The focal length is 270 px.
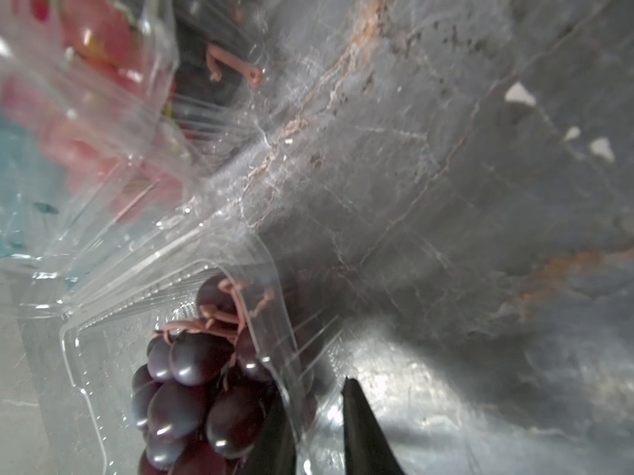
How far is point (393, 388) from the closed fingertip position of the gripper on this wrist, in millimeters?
35

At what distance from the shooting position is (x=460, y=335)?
0.094 m

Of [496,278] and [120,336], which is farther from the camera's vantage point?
[120,336]

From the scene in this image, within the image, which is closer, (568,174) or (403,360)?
(568,174)

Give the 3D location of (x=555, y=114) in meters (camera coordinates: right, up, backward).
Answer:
(0.067, 0.032, -0.073)

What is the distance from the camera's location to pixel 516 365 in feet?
0.282

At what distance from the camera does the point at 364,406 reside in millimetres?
77

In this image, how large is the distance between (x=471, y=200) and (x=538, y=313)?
0.038 metres

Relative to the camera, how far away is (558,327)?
0.079 metres

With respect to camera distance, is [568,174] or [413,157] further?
[413,157]

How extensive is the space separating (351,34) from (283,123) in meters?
0.043

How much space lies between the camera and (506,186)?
0.082 metres

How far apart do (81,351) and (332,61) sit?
42.9cm

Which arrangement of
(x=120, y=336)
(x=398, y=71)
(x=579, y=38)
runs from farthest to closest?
(x=120, y=336) → (x=398, y=71) → (x=579, y=38)

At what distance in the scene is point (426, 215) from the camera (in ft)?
0.314

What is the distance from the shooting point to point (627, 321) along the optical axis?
0.231 feet

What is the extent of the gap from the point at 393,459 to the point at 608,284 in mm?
73

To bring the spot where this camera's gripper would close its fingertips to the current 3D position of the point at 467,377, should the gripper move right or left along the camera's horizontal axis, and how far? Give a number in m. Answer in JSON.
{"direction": "right", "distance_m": 0.051}

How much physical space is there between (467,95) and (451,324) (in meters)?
0.073

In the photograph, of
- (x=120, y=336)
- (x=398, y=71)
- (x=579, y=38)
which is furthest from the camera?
(x=120, y=336)

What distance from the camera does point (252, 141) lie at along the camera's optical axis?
136 millimetres

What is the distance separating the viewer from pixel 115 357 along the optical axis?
11.03 inches

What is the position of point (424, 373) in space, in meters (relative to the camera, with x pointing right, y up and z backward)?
(0.042, -0.050, -0.104)

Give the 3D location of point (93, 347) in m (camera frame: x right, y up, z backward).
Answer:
(-0.258, -0.119, -0.316)

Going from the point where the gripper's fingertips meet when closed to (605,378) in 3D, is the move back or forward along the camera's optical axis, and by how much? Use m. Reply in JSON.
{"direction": "back", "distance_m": 0.021}

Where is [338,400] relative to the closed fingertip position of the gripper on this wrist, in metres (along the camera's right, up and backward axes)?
(0.007, -0.022, -0.033)

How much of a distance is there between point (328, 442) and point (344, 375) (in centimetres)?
4.0
